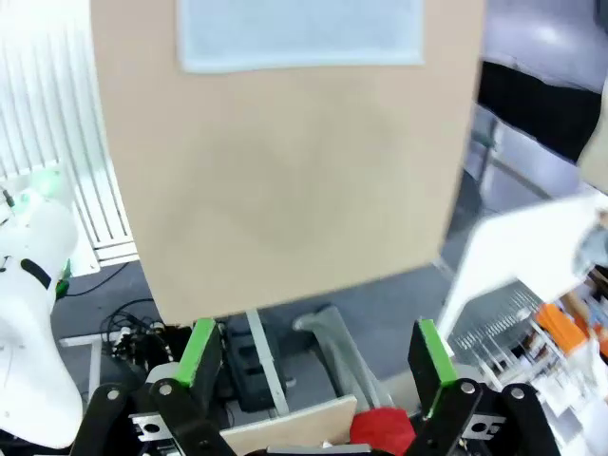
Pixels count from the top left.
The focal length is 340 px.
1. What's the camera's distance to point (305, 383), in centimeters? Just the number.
261.5
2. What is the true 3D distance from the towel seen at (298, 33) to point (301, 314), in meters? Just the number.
1.868
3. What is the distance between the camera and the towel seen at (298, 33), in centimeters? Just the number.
39.0
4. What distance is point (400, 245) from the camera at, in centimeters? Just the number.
68.3
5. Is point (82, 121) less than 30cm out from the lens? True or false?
false
